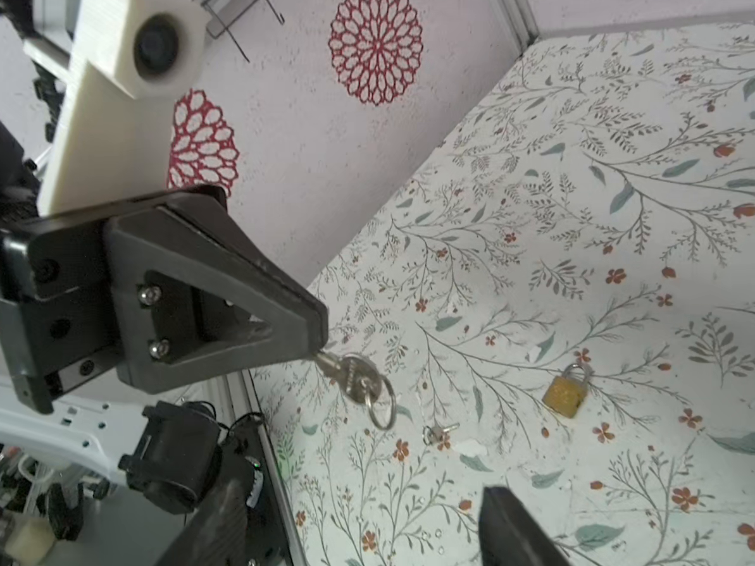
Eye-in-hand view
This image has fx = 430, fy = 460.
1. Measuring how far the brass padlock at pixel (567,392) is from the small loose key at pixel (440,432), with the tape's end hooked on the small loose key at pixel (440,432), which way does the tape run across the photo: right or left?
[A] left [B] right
B
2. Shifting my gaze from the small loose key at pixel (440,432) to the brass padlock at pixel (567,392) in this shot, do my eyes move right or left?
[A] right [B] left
A
